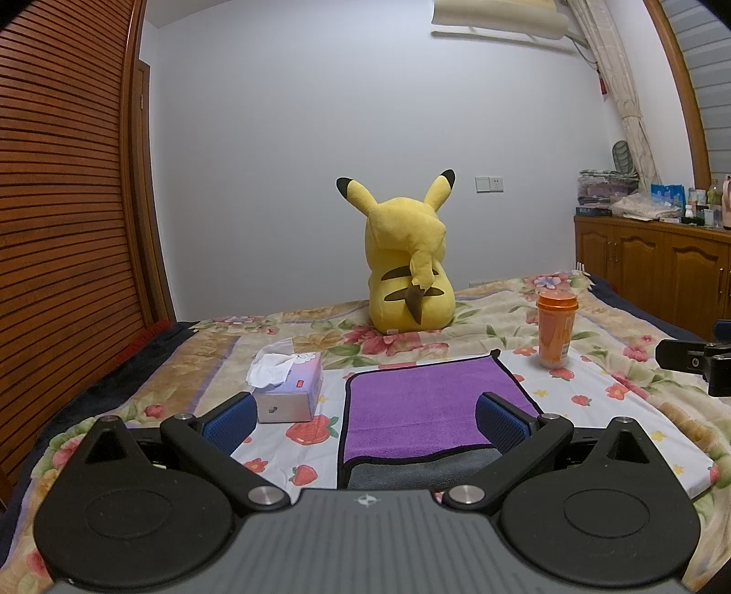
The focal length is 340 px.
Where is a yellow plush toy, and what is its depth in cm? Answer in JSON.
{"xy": [412, 295], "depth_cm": 83.3}
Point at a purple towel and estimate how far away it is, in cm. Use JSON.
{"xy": [417, 411], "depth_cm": 50.0}
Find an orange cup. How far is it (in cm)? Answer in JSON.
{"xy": [557, 306], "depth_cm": 53.3}
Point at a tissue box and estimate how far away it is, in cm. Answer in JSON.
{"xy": [290, 400], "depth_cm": 49.6}
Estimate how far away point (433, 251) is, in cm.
82.7
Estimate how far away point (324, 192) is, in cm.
175.4
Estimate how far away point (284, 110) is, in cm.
160.2
